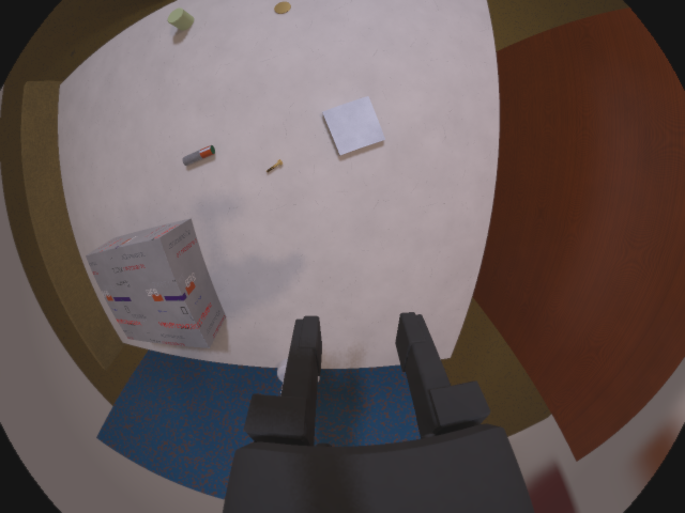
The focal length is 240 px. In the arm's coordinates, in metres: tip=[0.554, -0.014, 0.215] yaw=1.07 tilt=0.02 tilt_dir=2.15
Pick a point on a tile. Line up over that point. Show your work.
Tile: pixel (353, 125)
Where the gripper would land: (346, 223)
Offset right in the picture ≈ 0.010 m
Offset up in the picture ≈ 0.132 m
Picture right, in the arm's axes = (cos(yaw), sin(yaw)) = (cos(1.07), sin(1.07)) = (0.480, 0.877)
Picture up, in the arm's axes = (-sin(yaw), cos(yaw)) = (-0.877, 0.480)
Move = offset right * picture right + offset up * picture up = 0.010 * (0.480, 0.877) + 0.132 * (-0.877, 0.480) = (-0.111, 0.072) m
New position = tip + move = (0.554, -0.014) + (-0.111, 0.072) = (0.443, 0.058) m
Length of the move = sqrt((-0.111)^2 + 0.072^2) = 0.132 m
Lined up before the move (within 0.02 m)? 0.132 >= 0.02, so no
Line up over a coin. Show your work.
Coin: pixel (283, 8)
Where the gripper would land: (346, 223)
Offset right in the picture ≈ -0.080 m
Offset up in the picture ≈ 0.322 m
Picture right, in the arm's axes = (cos(yaw), sin(yaw)) = (cos(1.07), sin(1.07)) = (0.480, 0.877)
Picture up, in the arm's axes = (-sin(yaw), cos(yaw)) = (-0.877, 0.480)
Move = offset right * picture right + offset up * picture up = -0.080 * (0.480, 0.877) + 0.322 * (-0.877, 0.480) = (-0.321, 0.084) m
New position = tip + move = (0.554, -0.014) + (-0.321, 0.084) = (0.233, 0.070) m
Length of the move = sqrt((-0.321)^2 + 0.084^2) = 0.332 m
Lined up before the move (within 0.02 m)? 0.332 >= 0.02, so no
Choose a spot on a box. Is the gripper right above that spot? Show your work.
Box: pixel (160, 285)
Where the gripper would land: (346, 223)
Offset right in the picture ≈ -0.269 m
Offset up in the picture ≈ -0.049 m
Picture right, in the arm's axes = (cos(yaw), sin(yaw)) = (cos(1.07), sin(1.07)) = (0.480, 0.877)
Picture up, in the arm's axes = (-sin(yaw), cos(yaw)) = (-0.877, 0.480)
Move = offset right * picture right + offset up * picture up = -0.269 * (0.480, 0.877) + (-0.049) * (-0.877, 0.480) = (-0.086, -0.259) m
New position = tip + move = (0.554, -0.014) + (-0.086, -0.259) = (0.468, -0.273) m
Length of the move = sqrt((-0.086)^2 + (-0.259)^2) = 0.273 m
Lined up (within 0.02 m)? 0.273 >= 0.02, so no
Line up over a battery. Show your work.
Battery: pixel (199, 155)
Where the gripper would land: (346, 223)
Offset right in the picture ≈ -0.197 m
Offset up in the picture ≈ 0.114 m
Picture right, in the arm's axes = (cos(yaw), sin(yaw)) = (cos(1.07), sin(1.07)) = (0.480, 0.877)
Picture up, in the arm's axes = (-sin(yaw), cos(yaw)) = (-0.877, 0.480)
Move = offset right * picture right + offset up * picture up = -0.197 * (0.480, 0.877) + 0.114 * (-0.877, 0.480) = (-0.195, -0.118) m
New position = tip + move = (0.554, -0.014) + (-0.195, -0.118) = (0.359, -0.132) m
Length of the move = sqrt((-0.195)^2 + (-0.118)^2) = 0.228 m
Lined up before the move (within 0.02 m)? 0.228 >= 0.02, so no
